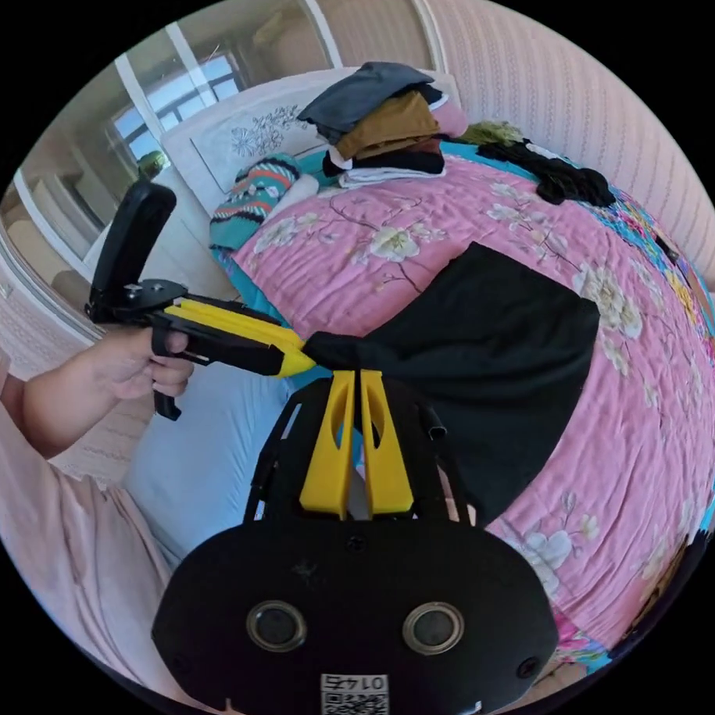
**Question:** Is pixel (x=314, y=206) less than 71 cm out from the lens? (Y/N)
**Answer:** Y

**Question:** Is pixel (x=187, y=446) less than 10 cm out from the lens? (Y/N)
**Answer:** N

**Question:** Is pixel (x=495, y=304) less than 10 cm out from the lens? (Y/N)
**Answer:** N

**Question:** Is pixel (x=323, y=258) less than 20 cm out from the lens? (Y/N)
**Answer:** N

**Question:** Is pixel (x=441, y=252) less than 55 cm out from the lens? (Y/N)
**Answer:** Y

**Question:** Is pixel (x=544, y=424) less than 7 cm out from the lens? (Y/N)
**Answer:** N

